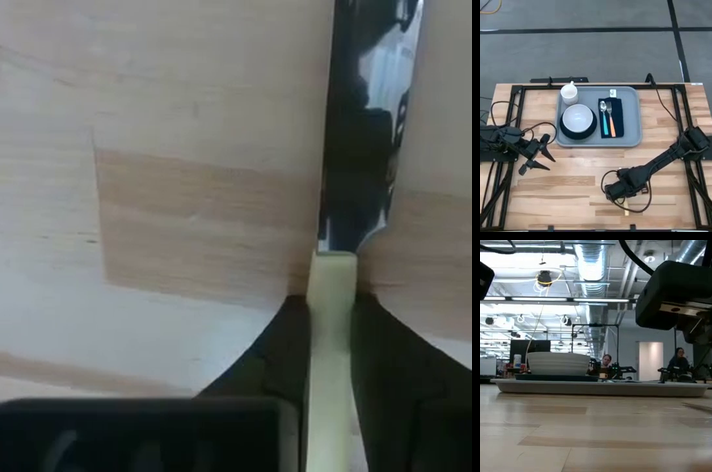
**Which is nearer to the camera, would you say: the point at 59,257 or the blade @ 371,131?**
The nearer one is the blade @ 371,131.

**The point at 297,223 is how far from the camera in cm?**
Roughly 8.3 centimetres.

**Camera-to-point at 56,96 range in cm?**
The depth is 8.0 centimetres.

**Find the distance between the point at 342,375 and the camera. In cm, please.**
I'd estimate 9.3 centimetres.

